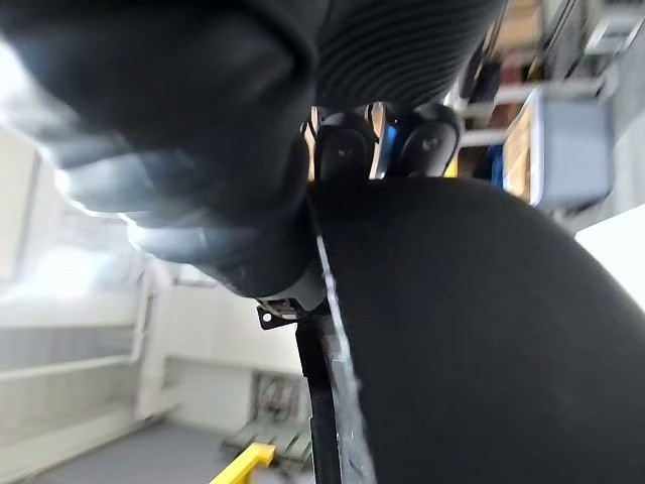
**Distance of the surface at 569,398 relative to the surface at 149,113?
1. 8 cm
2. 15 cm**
1

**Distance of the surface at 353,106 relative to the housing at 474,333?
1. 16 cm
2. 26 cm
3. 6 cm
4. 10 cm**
3

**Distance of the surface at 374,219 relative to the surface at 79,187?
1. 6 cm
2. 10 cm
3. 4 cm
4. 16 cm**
1

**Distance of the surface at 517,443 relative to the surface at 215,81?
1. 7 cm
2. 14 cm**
1

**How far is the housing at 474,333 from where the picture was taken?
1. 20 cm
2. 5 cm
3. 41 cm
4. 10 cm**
2

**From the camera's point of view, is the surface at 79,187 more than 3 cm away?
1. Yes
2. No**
1

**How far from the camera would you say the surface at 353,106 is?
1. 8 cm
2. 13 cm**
1

